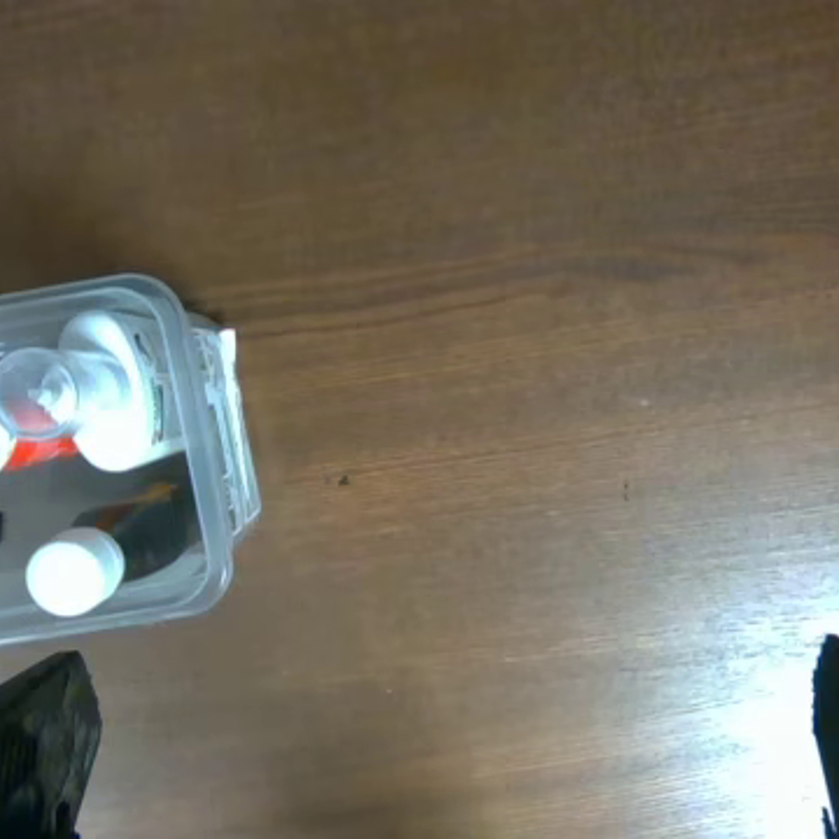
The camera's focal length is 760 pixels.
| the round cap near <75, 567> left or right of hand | left |
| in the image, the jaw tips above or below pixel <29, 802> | above |
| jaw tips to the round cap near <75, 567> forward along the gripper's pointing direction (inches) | 6 |
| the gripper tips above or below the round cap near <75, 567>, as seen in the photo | below |
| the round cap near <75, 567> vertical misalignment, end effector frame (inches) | 4 down |
